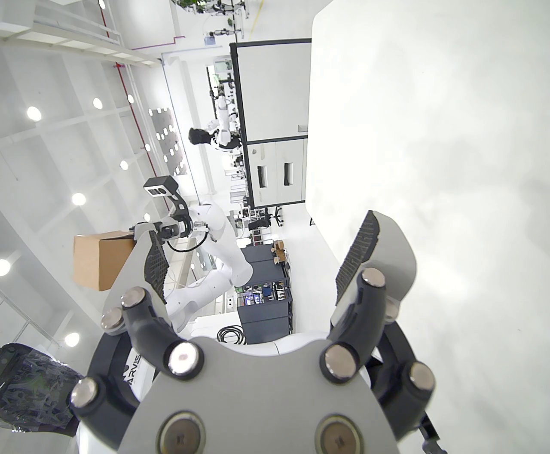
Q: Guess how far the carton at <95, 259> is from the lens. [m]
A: 0.310 metres
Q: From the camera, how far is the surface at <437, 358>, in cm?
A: 26.9 centimetres
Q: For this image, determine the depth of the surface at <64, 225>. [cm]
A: 325.7 centimetres
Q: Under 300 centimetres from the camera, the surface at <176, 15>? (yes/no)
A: no
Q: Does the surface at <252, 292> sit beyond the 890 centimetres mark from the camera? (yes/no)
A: no
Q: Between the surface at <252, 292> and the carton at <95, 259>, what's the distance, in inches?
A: 161.8 inches
